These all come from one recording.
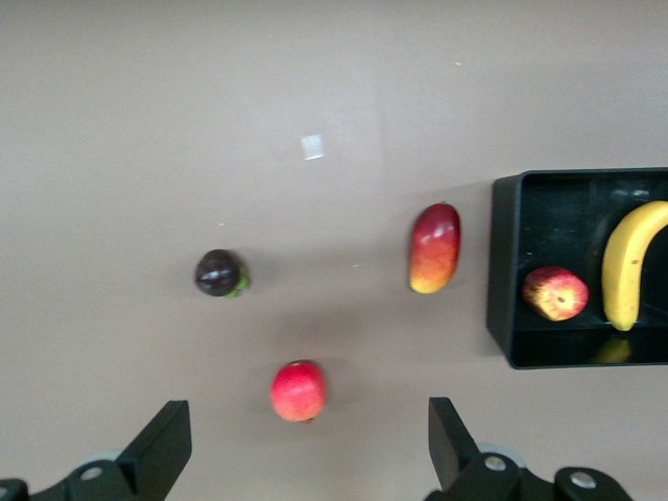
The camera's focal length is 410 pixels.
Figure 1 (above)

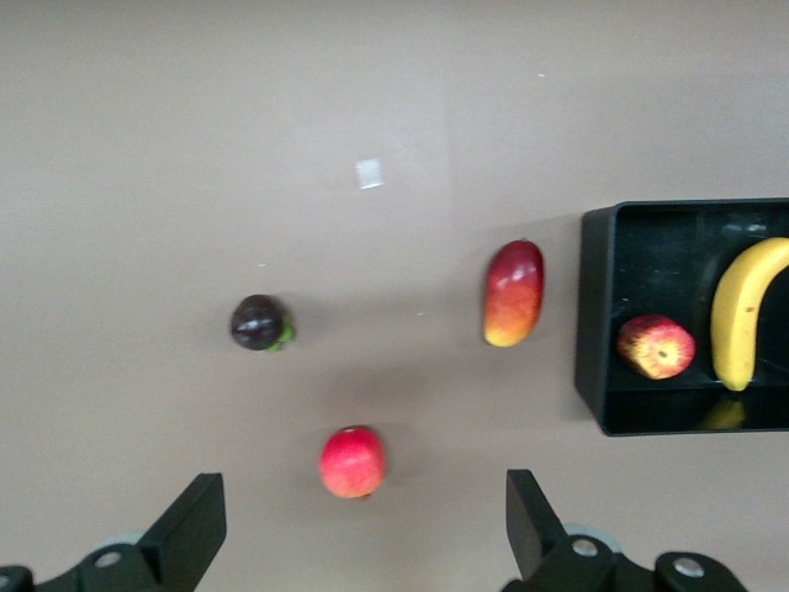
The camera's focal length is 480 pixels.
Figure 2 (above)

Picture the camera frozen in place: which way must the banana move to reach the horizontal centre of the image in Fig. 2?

left

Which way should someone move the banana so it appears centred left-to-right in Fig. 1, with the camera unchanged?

left

